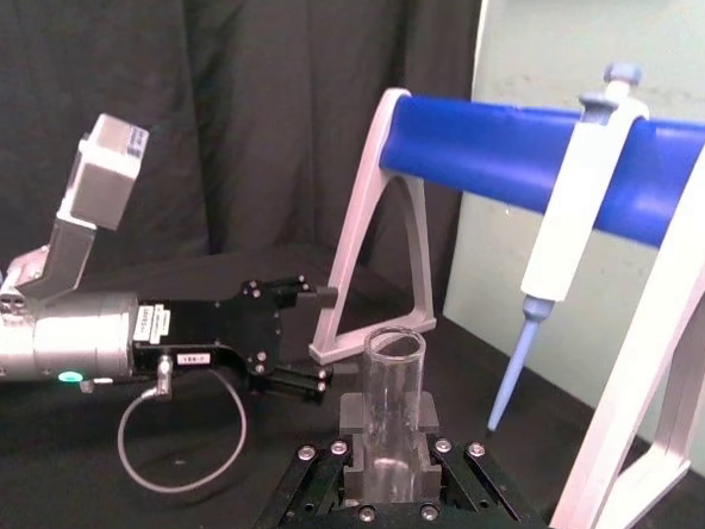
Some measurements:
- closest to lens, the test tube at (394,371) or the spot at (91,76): the test tube at (394,371)
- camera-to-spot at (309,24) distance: 71.2 centimeters
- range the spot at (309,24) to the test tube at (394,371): 70.8 centimeters
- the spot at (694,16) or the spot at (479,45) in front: the spot at (694,16)
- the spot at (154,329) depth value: 31.4 centimeters
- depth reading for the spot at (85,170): 21.3 centimeters
